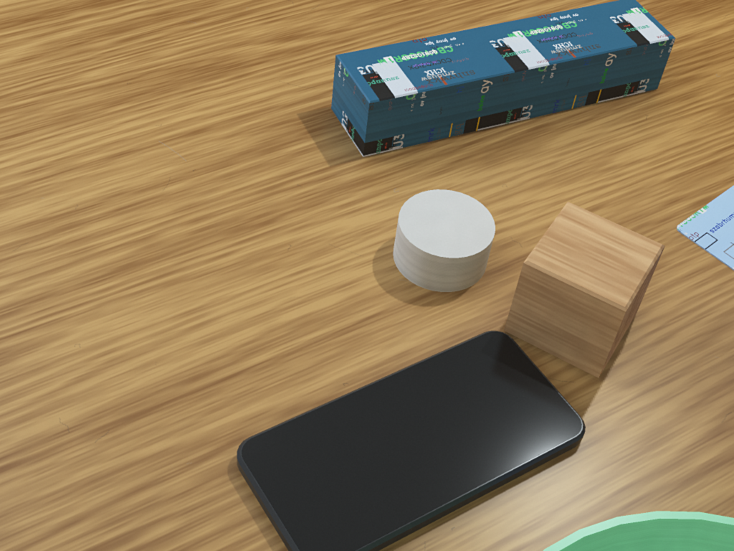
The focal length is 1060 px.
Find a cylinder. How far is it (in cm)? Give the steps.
Position in the image: (443, 240)
Opposite edges: (430, 289), (455, 191)
Size in the image = √((455 − 430)² + (289 − 191)²) = 101 px
Physical size ≈ 5.4 cm
Distance from the camera = focal length × physical size ÷ size in the image = 1060 × 5.4 ÷ 101 = 56.7 cm
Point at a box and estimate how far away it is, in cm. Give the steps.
Position in the image: (497, 74)
Opposite edges: (332, 109), (673, 40)
Size in the image = √((673 − 332)² + (109 − 40)²) = 348 px
Physical size ≈ 20.9 cm
Distance from the camera = focal length × physical size ÷ size in the image = 1060 × 20.9 ÷ 348 = 63.7 cm
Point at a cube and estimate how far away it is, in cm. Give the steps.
Position in the image: (582, 288)
Opposite edges: (547, 352), (612, 222)
Size in the image = √((612 − 547)² + (352 − 222)²) = 145 px
Physical size ≈ 6.8 cm
Distance from the camera = focal length × physical size ÷ size in the image = 1060 × 6.8 ÷ 145 = 49.7 cm
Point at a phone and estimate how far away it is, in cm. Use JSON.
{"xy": [408, 447], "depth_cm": 45.5}
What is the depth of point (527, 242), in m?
0.559
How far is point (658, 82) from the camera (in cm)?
65.8
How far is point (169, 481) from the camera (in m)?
0.442
